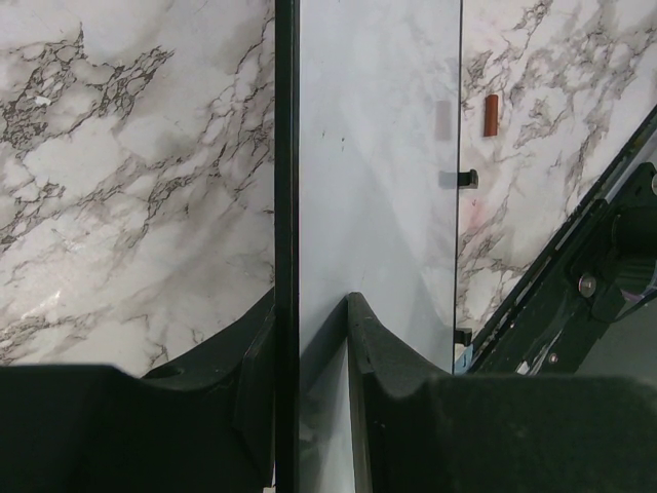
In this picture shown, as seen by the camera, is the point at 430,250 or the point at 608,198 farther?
the point at 608,198

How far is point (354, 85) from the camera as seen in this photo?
0.14 meters

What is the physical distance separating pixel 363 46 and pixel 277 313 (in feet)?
0.32

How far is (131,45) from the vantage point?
27.9 centimetres

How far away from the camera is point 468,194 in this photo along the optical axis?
40.6cm

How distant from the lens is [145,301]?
293mm

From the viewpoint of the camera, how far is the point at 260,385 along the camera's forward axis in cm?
9.4

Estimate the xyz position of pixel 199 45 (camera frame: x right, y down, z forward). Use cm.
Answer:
(-9.8, -15.3, 29.7)

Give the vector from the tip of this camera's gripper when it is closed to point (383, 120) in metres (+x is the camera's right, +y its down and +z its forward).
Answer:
(0.027, -0.071, 0.011)

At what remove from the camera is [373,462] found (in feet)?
0.20

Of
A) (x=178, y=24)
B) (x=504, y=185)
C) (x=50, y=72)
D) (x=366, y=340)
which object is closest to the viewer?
(x=366, y=340)

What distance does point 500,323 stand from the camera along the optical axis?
43.7 cm

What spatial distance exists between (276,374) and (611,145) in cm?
54.7

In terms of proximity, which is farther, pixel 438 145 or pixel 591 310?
pixel 591 310

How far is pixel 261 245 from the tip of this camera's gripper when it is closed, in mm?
184

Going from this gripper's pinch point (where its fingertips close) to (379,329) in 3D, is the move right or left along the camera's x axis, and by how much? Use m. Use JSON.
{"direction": "right", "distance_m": 0.019}

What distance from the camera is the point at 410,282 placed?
0.662 ft

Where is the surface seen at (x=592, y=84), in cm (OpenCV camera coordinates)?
(31.0, -19.7, 47.1)

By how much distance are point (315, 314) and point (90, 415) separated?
0.09 m

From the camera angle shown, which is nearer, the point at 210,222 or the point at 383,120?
the point at 383,120

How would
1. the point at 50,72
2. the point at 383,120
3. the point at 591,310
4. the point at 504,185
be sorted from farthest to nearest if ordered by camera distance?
the point at 591,310, the point at 504,185, the point at 50,72, the point at 383,120

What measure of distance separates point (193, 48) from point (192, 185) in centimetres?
10.1

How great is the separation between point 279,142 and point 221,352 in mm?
57

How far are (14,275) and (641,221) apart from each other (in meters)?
0.60

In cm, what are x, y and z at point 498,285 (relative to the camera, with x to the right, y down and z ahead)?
(17.9, 3.6, 43.0)

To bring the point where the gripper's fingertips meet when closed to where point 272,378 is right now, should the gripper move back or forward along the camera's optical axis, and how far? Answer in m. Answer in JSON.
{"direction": "back", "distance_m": 0.039}

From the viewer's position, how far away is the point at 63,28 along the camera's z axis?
263 millimetres
